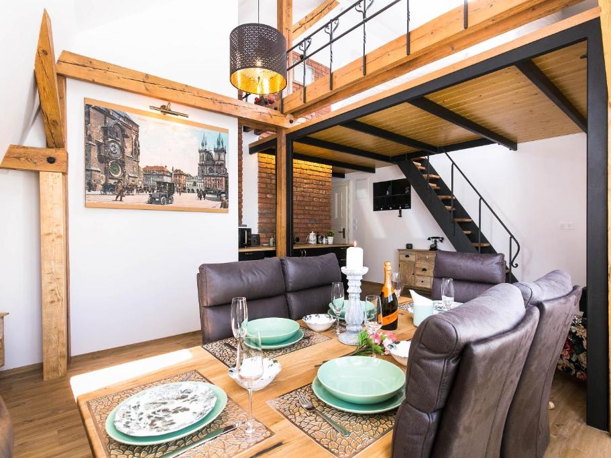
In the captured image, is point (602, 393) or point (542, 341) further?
point (602, 393)

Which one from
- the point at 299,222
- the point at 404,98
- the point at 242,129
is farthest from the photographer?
the point at 299,222

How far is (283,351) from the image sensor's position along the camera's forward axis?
1.39 metres

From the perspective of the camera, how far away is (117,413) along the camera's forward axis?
2.99ft

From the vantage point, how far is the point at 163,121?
3.52 metres

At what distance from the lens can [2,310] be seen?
2843 mm

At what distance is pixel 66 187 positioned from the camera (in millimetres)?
3042

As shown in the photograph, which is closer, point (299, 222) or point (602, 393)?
point (602, 393)

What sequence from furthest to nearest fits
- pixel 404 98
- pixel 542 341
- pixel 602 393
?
pixel 404 98 → pixel 602 393 → pixel 542 341

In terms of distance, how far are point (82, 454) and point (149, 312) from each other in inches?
66.9

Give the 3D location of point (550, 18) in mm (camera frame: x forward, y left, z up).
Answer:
(4214, -3243, 2785)

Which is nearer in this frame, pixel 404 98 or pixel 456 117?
pixel 404 98

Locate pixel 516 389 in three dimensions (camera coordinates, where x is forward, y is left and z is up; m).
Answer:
(1.05, -0.70, -0.53)

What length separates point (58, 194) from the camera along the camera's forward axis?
282cm

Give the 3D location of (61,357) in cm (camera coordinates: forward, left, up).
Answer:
(281, 203, -107)

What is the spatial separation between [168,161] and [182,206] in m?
0.50

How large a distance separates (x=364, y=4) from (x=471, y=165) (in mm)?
3485

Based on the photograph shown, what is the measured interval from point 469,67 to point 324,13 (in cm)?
433

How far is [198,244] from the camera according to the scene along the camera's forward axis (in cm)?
380

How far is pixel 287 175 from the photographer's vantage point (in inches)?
165

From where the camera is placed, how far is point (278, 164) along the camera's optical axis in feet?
14.1

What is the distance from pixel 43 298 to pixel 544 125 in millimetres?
5578

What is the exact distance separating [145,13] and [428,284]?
5.29 m
